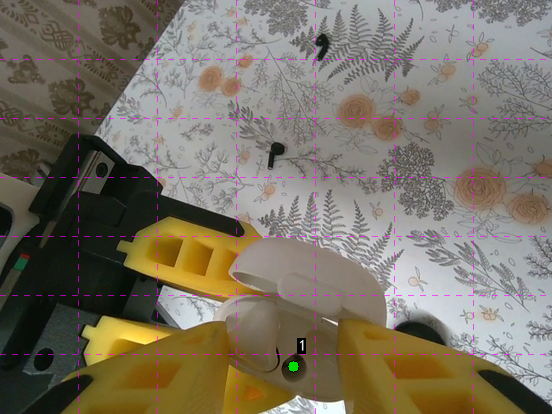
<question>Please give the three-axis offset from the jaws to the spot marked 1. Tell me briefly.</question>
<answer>0.003 meters to the right, 0.009 meters down and 0.003 meters back, relative to the hand.</answer>
